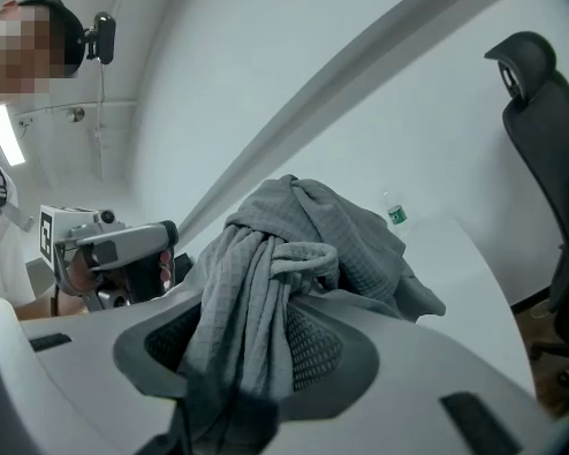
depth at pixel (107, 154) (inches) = 65.4
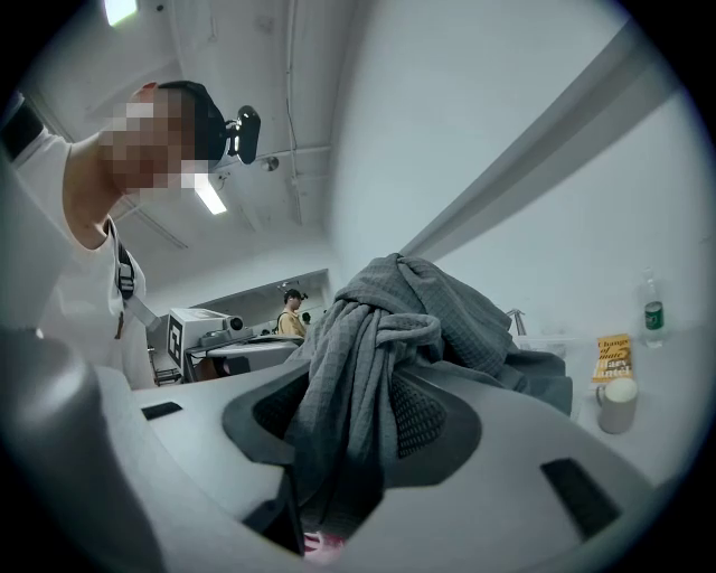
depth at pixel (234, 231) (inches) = 118.9
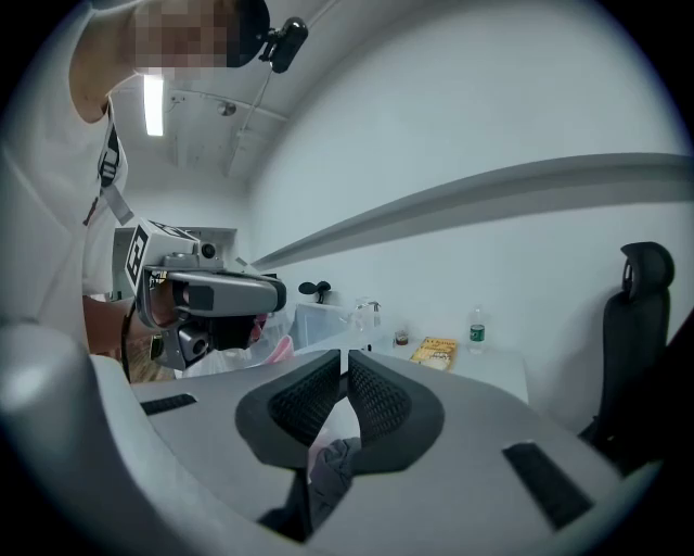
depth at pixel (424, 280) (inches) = 31.7
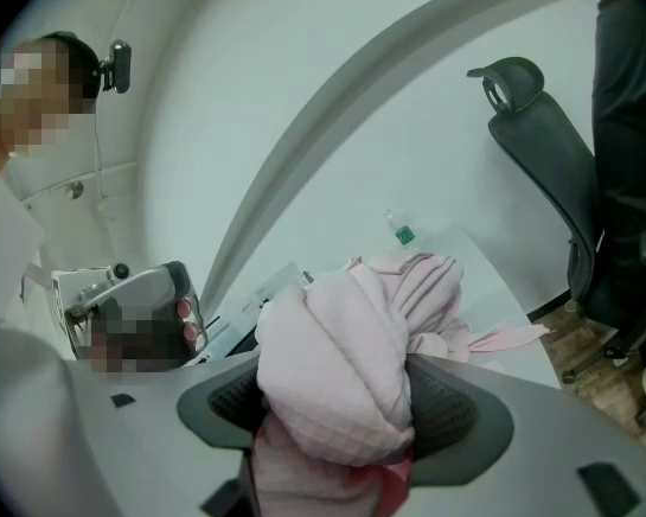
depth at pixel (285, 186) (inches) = 36.9
